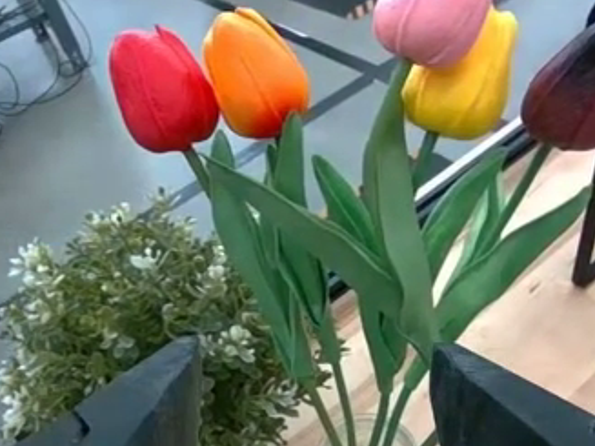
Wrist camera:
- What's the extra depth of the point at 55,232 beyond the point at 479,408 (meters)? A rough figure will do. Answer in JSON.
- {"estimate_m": 1.9}
